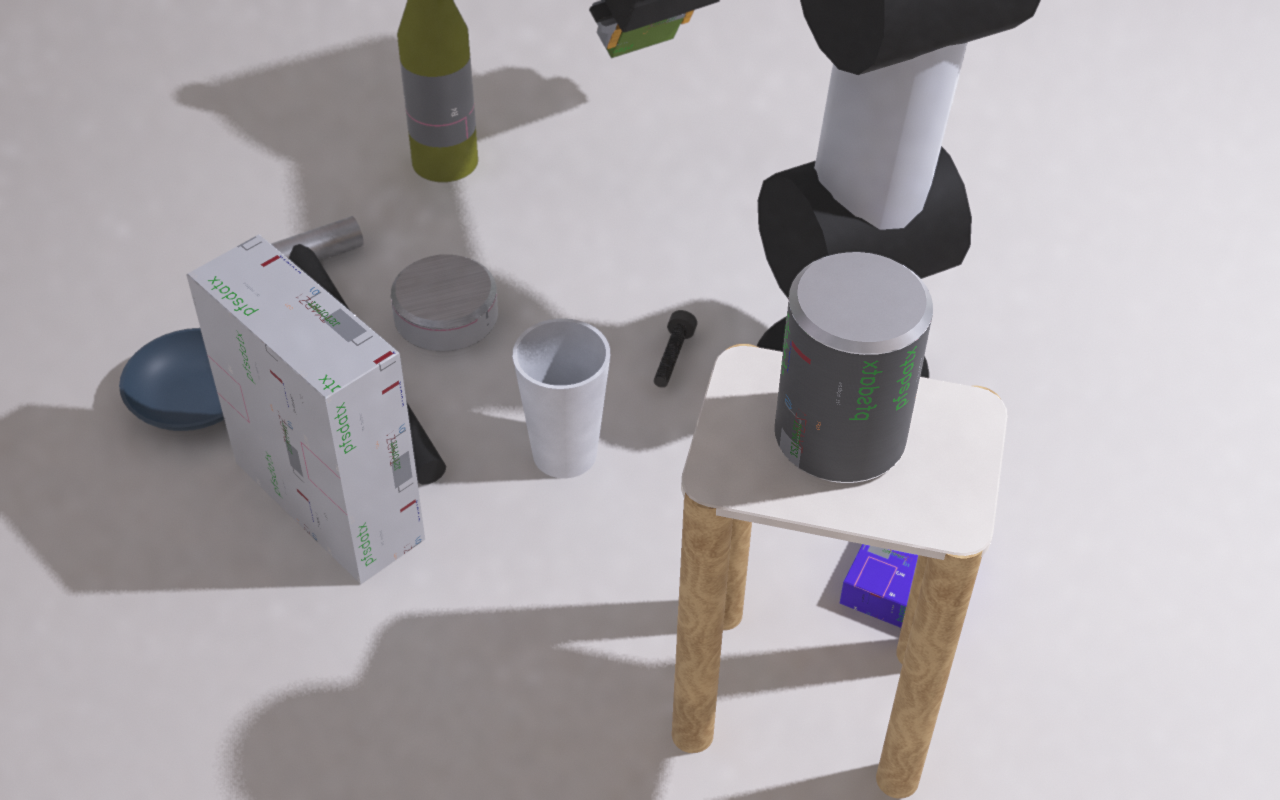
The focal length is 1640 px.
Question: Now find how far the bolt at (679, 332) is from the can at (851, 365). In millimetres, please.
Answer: Just about 496 mm.

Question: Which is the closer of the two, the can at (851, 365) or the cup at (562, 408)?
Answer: It looks like the can is nearer.

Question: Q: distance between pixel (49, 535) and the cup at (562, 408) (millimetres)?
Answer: Around 386 mm, point to point.

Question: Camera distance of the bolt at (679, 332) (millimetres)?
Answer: I'd say 1315 mm.

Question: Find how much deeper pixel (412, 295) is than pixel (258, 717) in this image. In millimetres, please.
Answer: Looks like 221 mm.

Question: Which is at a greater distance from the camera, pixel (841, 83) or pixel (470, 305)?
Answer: My answer is pixel (470, 305).

